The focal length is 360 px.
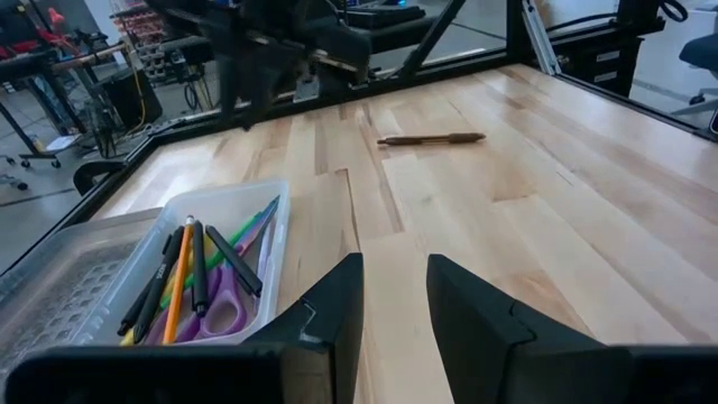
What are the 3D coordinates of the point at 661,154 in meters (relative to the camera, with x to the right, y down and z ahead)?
(0.306, -0.053, 0.368)

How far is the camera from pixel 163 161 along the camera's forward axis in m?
0.630

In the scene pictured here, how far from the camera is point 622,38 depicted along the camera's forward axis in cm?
69.5

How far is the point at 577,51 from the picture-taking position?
69.6cm

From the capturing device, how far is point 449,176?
1.353ft

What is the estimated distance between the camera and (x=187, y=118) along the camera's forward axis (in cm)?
75.7

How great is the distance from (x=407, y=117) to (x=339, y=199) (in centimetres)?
23.5

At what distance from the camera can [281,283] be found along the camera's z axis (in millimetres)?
318

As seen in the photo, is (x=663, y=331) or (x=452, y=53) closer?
(x=663, y=331)

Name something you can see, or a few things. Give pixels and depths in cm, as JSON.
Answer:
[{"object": "supplies", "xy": [198, 279], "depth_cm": 29.9}]

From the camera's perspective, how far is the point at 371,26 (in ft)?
3.324

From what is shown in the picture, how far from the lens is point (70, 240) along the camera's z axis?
1.383 feet

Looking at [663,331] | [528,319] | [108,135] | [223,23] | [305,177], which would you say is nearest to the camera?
[528,319]

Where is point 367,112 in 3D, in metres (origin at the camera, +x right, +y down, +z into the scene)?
(0.009, -0.161, 0.633)

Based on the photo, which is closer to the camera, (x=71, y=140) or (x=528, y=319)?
(x=528, y=319)

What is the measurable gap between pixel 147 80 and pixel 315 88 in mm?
3573

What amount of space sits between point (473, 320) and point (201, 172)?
56.1 cm

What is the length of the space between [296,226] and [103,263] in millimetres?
216
